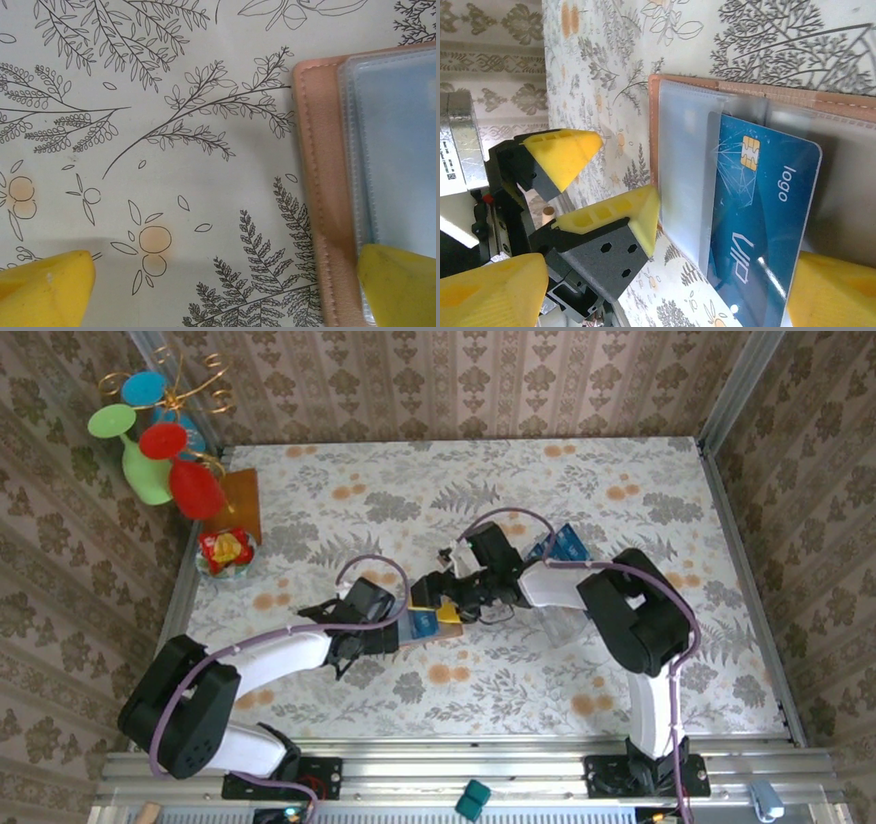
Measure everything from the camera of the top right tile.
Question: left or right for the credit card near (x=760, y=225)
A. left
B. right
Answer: B

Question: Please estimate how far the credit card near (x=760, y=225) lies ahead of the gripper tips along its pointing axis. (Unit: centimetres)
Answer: 0.7 cm

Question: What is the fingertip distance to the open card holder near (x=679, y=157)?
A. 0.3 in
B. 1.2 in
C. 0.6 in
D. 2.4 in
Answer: D

